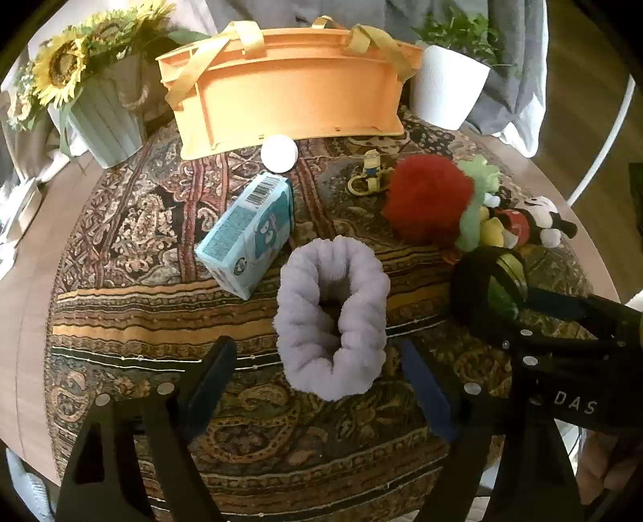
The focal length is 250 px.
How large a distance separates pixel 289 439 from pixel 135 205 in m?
0.270

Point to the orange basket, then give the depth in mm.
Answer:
(289,92), 216 mm

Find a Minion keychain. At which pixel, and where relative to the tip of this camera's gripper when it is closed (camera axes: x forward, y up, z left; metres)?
(370,173), offset (0.076, 0.124, -0.047)

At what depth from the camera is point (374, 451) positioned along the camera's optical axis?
0.385 feet

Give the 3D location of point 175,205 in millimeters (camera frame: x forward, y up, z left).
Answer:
(210, 67, 143)

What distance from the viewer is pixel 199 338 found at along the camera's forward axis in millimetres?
149

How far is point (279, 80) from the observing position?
198mm

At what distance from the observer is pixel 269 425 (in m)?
0.124

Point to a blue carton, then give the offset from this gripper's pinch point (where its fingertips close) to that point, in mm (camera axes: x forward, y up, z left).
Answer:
(251, 229), offset (2, 59, 37)

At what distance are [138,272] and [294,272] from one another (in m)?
0.151

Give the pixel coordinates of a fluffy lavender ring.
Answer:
[332, 317]

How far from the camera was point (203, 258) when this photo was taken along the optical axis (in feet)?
0.408

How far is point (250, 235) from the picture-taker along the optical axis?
13.1 cm

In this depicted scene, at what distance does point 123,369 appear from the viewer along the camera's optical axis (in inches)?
5.06

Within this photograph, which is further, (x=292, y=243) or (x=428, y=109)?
(x=428, y=109)

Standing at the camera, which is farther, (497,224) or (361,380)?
(497,224)

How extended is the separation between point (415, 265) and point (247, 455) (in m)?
0.181

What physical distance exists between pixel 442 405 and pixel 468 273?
0.339ft

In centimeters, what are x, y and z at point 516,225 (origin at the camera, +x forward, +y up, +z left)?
(17.2, 4.4, -18.4)

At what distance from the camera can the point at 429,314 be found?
0.166 m

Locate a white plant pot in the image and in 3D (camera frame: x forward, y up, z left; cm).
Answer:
(446, 88), at (28.2, 30.4, -21.2)

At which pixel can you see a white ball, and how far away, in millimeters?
(279, 153), 218 millimeters

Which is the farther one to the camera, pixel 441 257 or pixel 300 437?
pixel 441 257
